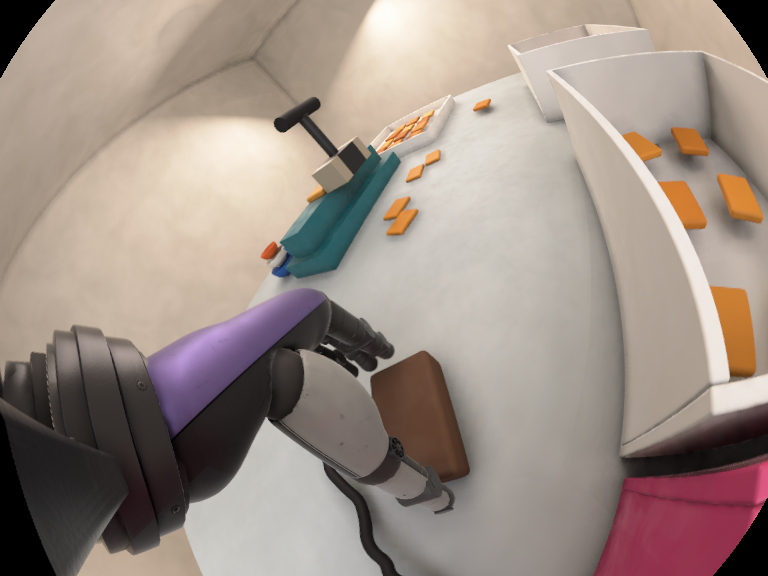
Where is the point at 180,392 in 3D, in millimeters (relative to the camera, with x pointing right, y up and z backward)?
(-68, -35, -65)

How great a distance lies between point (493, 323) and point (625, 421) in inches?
8.44

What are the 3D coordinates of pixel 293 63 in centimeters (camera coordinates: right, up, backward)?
(-107.7, 267.2, -220.1)

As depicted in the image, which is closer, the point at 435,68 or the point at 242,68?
the point at 435,68

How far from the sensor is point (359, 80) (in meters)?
2.266

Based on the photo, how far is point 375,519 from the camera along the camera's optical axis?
240 mm

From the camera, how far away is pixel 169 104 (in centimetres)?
153.0

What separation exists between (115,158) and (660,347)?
9.722ft

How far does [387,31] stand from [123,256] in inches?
122.48

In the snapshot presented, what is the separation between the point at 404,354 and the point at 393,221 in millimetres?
416

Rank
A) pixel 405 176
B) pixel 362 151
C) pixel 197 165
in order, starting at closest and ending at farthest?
1. pixel 362 151
2. pixel 405 176
3. pixel 197 165

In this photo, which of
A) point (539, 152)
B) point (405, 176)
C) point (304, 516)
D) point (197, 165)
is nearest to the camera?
point (304, 516)

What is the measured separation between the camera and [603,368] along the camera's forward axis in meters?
0.204

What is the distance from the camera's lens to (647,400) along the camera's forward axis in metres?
0.101

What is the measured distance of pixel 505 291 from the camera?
13.86 inches

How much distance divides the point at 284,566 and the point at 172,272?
2259 millimetres

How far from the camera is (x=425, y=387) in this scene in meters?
0.280

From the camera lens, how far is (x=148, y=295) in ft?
5.015

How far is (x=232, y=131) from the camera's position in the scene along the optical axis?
6.918ft

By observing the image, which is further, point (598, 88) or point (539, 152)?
point (539, 152)

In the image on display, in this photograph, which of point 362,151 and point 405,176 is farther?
point 405,176

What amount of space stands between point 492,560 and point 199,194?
9.015 feet

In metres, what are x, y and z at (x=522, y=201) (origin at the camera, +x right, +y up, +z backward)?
(0.266, 0.166, -0.440)
